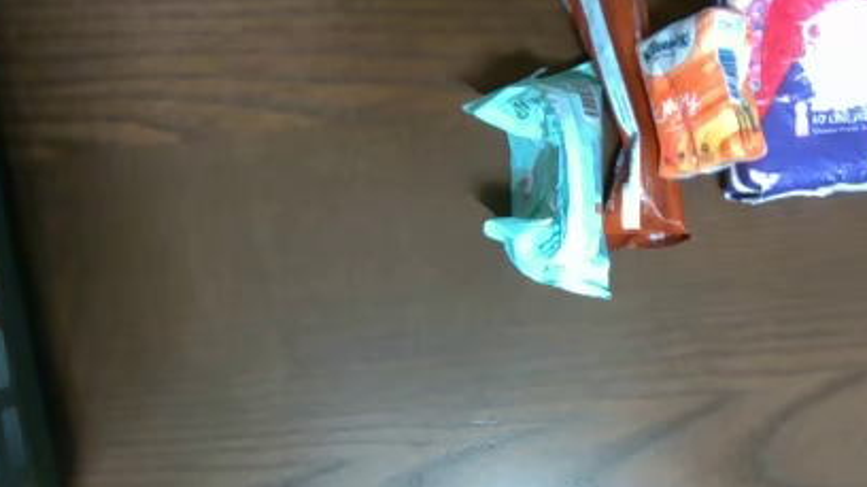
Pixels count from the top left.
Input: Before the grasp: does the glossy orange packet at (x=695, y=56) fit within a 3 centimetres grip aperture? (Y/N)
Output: N
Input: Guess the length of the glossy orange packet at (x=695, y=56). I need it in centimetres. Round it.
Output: approximately 7 centimetres
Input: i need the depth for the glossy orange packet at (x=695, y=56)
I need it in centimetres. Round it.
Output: approximately 32 centimetres
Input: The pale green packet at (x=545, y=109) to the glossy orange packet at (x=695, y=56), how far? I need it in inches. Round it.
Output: approximately 3 inches
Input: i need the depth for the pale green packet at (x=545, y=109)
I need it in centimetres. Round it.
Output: approximately 33 centimetres
